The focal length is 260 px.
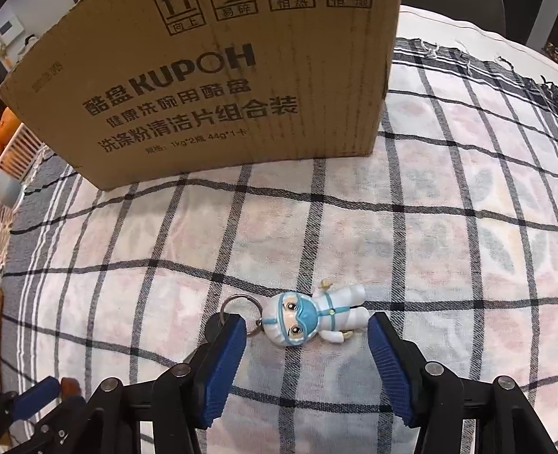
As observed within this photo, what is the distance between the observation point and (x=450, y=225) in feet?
0.452

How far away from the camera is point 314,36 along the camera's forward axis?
0.285 ft

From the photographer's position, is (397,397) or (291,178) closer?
(397,397)

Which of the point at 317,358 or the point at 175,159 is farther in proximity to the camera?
the point at 175,159

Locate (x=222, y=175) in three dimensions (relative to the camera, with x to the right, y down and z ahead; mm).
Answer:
(-40, -37, 180)

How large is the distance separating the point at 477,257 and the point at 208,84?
0.592 feet

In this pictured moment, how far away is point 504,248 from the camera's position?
124mm

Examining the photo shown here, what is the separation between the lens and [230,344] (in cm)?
9.1

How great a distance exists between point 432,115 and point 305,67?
139mm

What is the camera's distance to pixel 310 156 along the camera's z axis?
169mm

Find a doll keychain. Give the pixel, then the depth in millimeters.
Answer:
[315,316], 117 millimeters

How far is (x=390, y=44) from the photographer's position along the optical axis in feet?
0.283

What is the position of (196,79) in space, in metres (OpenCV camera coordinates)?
(-0.041, -0.072, 0.108)

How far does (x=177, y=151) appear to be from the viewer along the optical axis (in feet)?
0.527

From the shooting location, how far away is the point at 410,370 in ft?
0.222

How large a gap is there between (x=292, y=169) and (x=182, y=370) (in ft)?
0.448

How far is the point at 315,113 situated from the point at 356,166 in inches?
2.02

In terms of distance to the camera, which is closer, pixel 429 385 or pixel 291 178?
pixel 429 385
